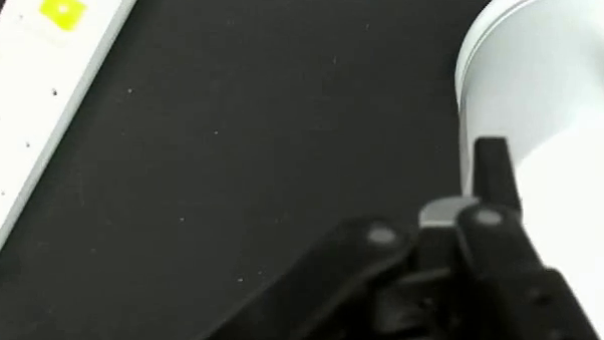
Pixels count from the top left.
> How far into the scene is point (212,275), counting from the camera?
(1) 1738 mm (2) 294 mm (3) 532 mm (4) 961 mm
3
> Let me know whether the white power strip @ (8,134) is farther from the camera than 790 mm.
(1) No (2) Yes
1
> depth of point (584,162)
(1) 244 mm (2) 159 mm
1
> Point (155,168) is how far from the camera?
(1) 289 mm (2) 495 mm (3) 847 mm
2
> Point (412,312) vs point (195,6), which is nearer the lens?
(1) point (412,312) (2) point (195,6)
1
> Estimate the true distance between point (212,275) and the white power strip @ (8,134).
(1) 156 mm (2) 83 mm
1
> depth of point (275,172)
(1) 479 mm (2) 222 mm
1
